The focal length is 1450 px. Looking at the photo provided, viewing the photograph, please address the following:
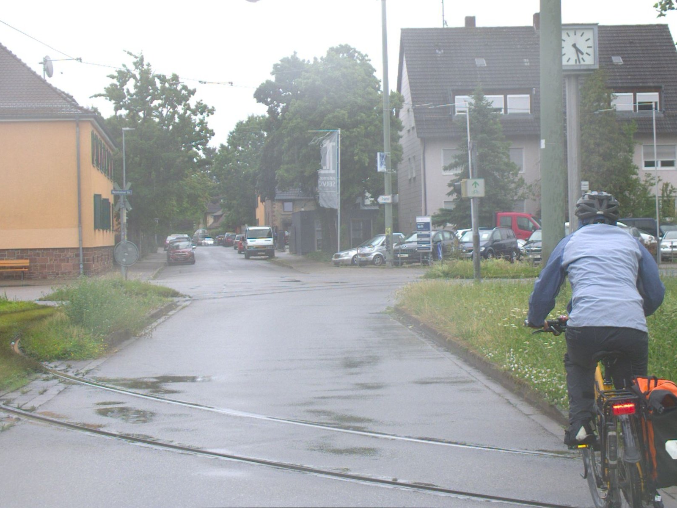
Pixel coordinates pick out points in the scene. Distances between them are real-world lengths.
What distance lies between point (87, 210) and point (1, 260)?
13.3 ft

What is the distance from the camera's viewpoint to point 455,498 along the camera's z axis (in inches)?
321

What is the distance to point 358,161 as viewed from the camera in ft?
254

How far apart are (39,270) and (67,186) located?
3.63 m

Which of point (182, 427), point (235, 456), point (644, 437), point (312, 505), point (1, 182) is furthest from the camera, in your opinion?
point (1, 182)

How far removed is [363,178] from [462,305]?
54.6 meters

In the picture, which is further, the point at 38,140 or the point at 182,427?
the point at 38,140

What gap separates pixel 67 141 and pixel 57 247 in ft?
14.4

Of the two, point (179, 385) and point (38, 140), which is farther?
point (38, 140)

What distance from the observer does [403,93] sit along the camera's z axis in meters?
78.1

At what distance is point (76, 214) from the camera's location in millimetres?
60116

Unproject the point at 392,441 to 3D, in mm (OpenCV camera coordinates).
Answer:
(396, 1354, 10577)

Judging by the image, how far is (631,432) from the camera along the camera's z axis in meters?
5.88

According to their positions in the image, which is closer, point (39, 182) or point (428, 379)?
point (428, 379)

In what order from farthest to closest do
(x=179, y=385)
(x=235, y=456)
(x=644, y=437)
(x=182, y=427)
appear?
(x=179, y=385) → (x=182, y=427) → (x=235, y=456) → (x=644, y=437)

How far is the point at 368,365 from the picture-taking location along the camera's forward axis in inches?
666

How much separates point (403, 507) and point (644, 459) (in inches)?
90.7

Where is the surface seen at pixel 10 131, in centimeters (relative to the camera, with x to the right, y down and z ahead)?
(-1356, -504, 5976)

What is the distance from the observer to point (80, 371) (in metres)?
16.6

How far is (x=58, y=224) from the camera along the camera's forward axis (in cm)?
6005

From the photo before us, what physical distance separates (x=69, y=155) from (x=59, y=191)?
1.55 m

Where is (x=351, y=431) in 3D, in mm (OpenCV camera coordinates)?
(98, 1357, 11196)

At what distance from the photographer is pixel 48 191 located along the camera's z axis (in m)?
60.0
